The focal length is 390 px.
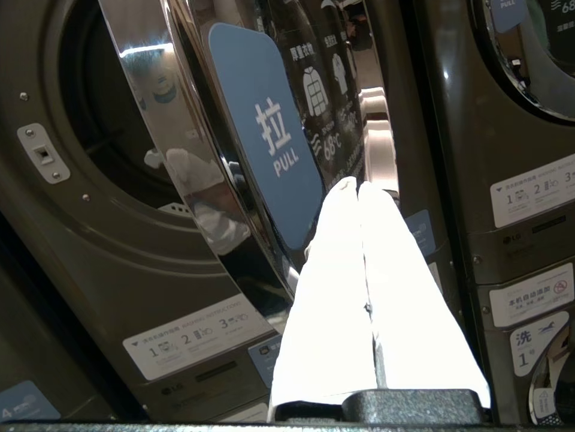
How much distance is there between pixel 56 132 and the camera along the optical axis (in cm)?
56.3

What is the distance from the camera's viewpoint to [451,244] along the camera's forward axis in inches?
32.14

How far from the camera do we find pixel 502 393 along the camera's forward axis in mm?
924

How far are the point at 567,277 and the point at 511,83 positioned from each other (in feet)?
1.50

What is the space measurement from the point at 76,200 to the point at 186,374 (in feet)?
1.13

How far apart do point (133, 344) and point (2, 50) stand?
1.490 ft

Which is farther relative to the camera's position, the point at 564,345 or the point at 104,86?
the point at 564,345

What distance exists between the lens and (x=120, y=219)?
61.6cm

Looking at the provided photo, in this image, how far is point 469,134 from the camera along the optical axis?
2.198 ft

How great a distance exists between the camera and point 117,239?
622 millimetres

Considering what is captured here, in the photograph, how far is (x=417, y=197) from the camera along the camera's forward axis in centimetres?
70.4

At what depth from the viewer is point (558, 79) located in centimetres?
63.9

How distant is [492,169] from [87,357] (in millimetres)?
798

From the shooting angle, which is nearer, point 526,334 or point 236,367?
point 236,367

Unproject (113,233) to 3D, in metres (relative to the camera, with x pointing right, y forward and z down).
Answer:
(-0.262, 0.619, 0.027)

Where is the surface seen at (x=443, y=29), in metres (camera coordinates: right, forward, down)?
(0.247, 0.605, -0.296)

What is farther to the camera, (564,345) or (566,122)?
(564,345)
